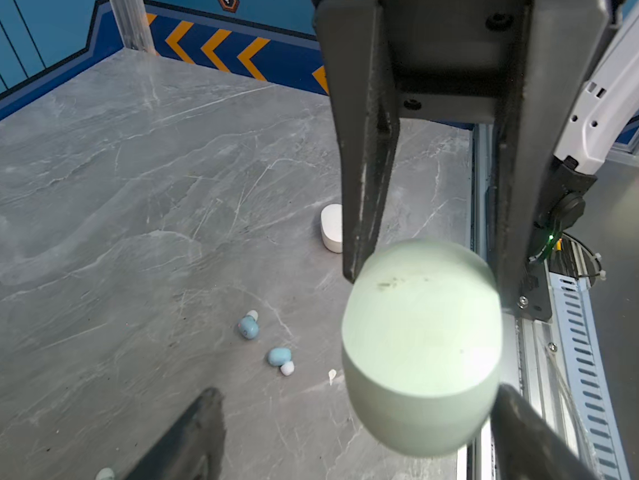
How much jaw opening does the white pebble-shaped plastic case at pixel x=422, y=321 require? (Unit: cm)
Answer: 3.7cm
